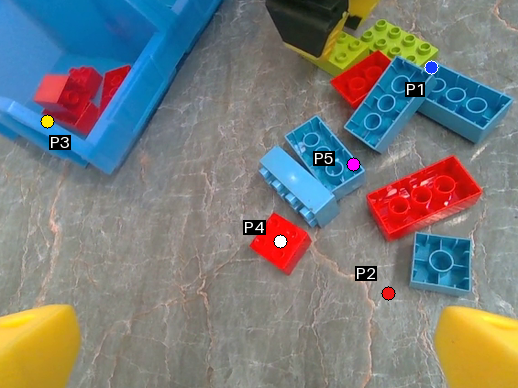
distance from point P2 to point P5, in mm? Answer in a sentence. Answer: They're about 93 mm apart.
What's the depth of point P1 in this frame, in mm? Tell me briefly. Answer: 278 mm or so.
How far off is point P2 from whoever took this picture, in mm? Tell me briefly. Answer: Around 241 mm.
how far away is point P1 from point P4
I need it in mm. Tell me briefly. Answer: roughly 177 mm
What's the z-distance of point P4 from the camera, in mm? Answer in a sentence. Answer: I'd estimate 258 mm.
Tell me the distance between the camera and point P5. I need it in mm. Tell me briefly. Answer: Close to 266 mm.
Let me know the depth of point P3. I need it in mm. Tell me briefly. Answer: Maybe 285 mm.
